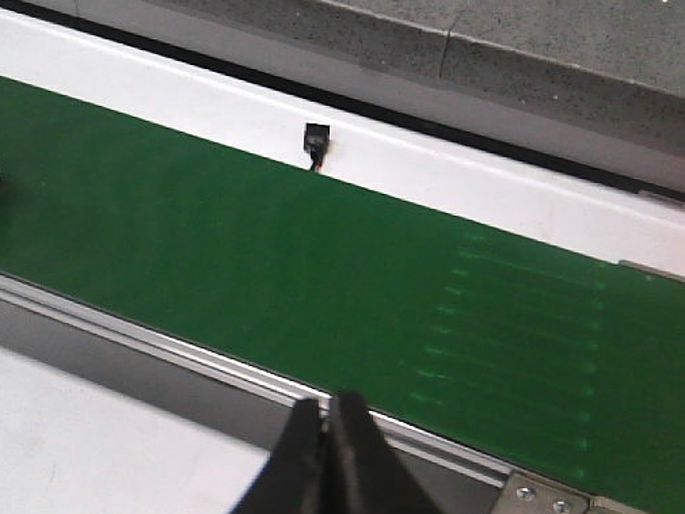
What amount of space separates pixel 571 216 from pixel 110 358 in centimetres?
35.2

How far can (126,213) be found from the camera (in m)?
0.37

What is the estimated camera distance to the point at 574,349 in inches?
13.21

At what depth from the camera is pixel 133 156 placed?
408mm

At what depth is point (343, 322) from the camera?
0.33 metres

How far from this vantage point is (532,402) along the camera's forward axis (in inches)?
12.23

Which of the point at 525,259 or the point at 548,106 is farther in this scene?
the point at 548,106

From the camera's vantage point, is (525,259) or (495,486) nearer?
(495,486)

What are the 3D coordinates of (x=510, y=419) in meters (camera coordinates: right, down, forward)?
(0.076, 0.073, 0.303)

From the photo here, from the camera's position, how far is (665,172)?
53.1 centimetres

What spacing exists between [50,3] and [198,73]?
0.17 m

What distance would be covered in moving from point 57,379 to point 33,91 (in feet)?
0.67

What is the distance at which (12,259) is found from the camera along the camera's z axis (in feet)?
1.12

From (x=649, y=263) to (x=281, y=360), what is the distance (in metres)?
0.31

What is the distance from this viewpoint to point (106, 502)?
0.33m

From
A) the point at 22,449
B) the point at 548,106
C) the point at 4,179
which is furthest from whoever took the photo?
the point at 548,106

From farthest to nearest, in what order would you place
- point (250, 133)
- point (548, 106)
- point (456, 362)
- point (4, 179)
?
point (250, 133) > point (548, 106) > point (4, 179) > point (456, 362)

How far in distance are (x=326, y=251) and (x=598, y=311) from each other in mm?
147

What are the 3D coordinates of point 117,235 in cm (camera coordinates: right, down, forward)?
(-12.2, -1.2, 36.0)

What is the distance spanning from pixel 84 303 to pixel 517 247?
23.5cm

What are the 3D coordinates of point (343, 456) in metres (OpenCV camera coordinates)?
(0.000, 0.027, 0.090)

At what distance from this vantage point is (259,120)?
579 mm
